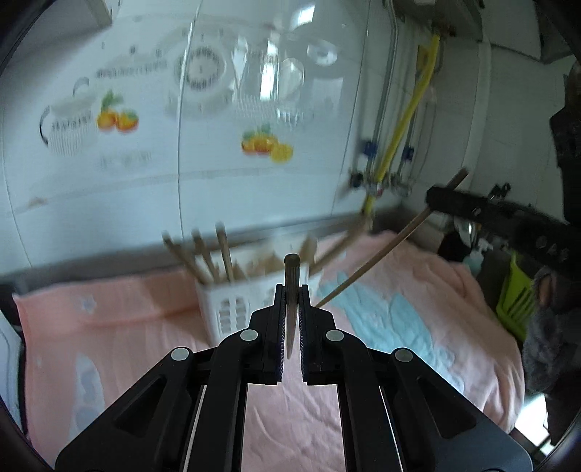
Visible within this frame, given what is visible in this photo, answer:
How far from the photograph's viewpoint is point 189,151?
0.937ft

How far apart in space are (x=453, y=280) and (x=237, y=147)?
0.581 m

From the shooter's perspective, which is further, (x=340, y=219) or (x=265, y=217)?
(x=340, y=219)

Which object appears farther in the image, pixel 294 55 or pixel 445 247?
pixel 445 247

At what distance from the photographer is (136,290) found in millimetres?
290

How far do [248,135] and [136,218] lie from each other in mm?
219

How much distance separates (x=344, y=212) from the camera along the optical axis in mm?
543

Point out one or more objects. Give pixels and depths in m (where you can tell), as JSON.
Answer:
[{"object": "pink towel", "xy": [127, 319], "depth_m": 0.286}, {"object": "white utensil holder", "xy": [232, 301], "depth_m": 0.259}, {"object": "wooden chopstick", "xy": [292, 276], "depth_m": 0.126}, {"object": "green rack", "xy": [519, 294]}]

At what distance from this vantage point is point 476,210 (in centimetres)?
10.5

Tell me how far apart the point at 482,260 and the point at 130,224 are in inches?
32.76

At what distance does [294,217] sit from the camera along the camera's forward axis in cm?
46.4

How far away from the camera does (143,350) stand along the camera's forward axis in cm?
25.8

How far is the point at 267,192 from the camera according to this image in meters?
0.398

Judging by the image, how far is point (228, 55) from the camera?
0.772ft

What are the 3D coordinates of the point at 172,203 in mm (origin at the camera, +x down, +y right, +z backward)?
(-48, -187, -310)

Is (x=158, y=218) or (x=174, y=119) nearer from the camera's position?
(x=174, y=119)

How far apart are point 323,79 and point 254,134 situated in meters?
0.168

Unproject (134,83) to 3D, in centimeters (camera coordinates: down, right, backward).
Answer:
(-20.0, -20.8, -18.7)
